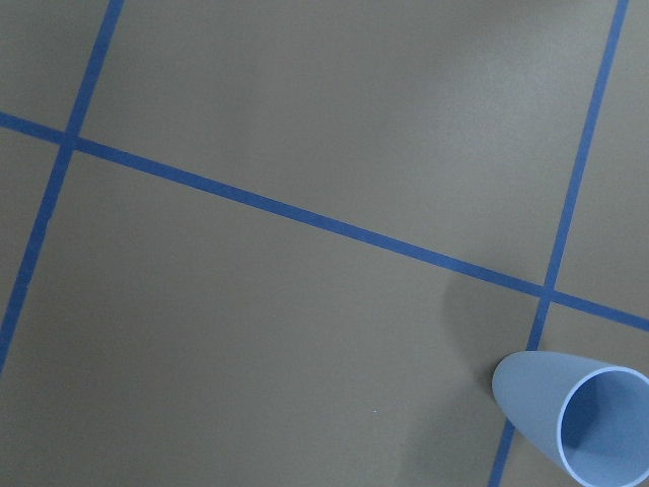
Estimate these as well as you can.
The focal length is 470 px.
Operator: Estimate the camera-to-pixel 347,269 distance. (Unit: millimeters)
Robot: 378 mm
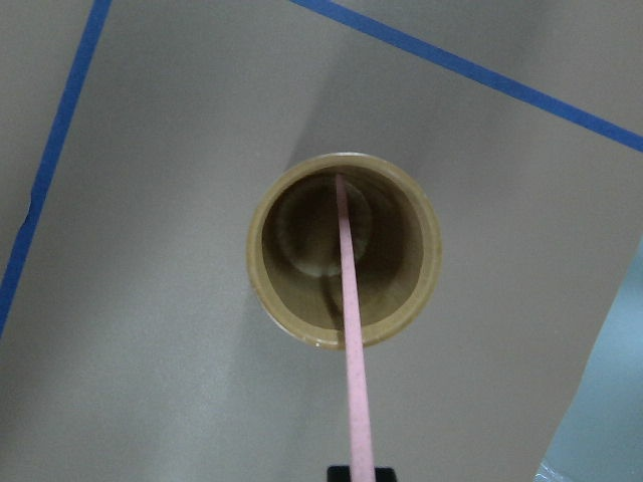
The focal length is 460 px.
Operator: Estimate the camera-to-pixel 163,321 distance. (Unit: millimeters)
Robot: 318 mm
